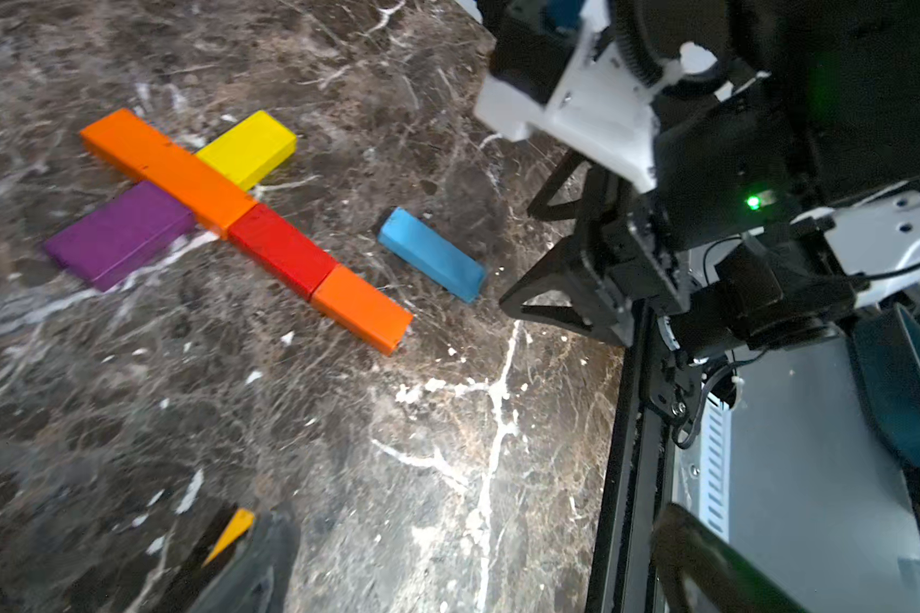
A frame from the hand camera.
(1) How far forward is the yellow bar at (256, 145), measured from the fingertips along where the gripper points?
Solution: Still 8.3 inches.
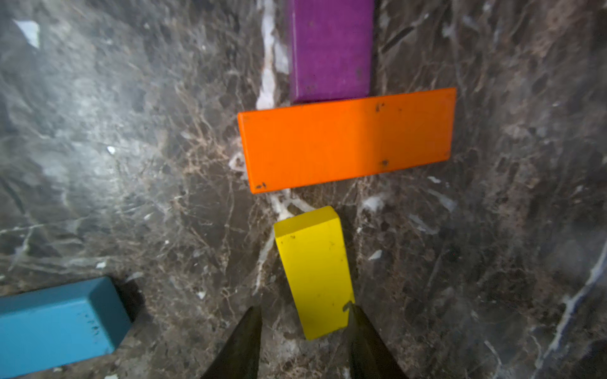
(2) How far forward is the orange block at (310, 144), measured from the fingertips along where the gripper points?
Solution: Still 0.7 inches.
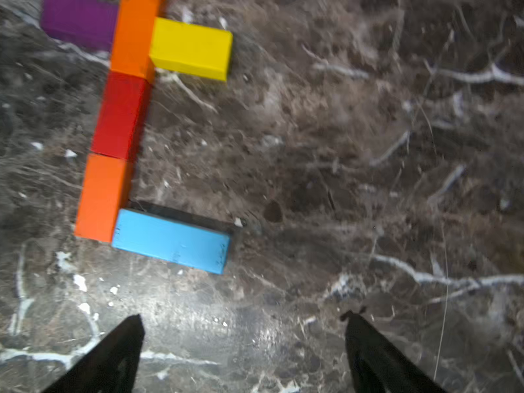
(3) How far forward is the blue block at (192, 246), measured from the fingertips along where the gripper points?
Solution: Still 2.9 inches.
